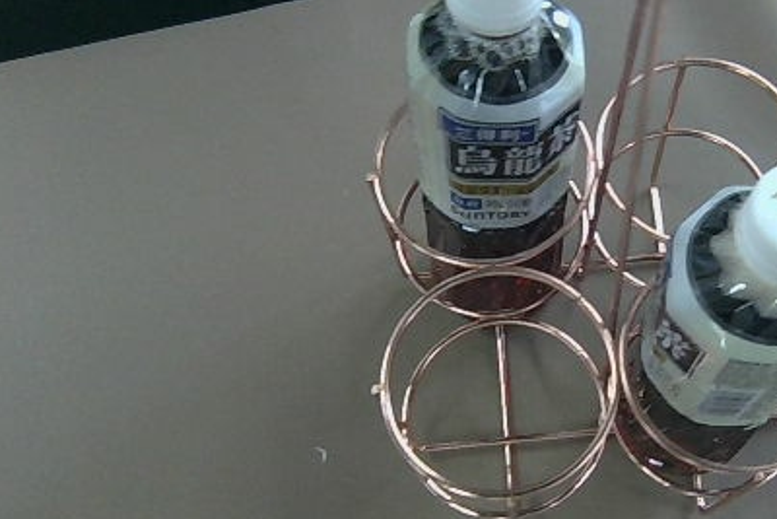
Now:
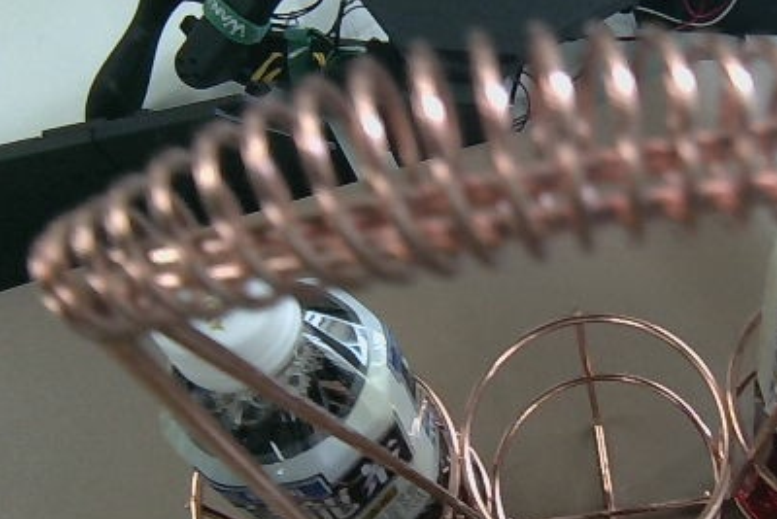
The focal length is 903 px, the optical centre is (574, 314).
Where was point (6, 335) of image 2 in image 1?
[116, 76]
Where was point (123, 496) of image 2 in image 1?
[239, 218]
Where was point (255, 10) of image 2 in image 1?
out of view
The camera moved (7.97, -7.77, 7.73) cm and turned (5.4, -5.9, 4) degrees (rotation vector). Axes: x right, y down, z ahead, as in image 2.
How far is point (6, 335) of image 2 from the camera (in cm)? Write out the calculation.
In image 1: (116, 76)
Lens distortion: small
Without the rotation = (116, 76) rotated by (-5.4, 5.9, -4) degrees = (223, 201)
Shift in x = 223 - 6 = 217 px
Pixels from centre = 223 - 574 = -351 px
Depth = (focal length · move right - pixels from centre · move ahead) / shift = (903 · 7.97 - (-351) · 7.73) / 217 = (7196.91 - (-2713.23)) / 217 = 9910.14 / 217 = 45.7 cm
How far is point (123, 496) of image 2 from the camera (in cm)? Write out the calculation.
In image 1: (239, 218)
Lens distortion: small
Without the rotation = (239, 218) rotated by (-5.4, 5.9, -4) degrees = (340, 325)
Shift in x = 340 - 123 = 217 px
Pixels from centre = 340 - 574 = -234 px
Depth = (focal length · move right - pixels from centre · move ahead) / shift = (903 · 7.97 - (-234) · 7.73) / 217 = (7196.91 - (-1808.82)) / 217 = 9005.73 / 217 = 41.5 cm
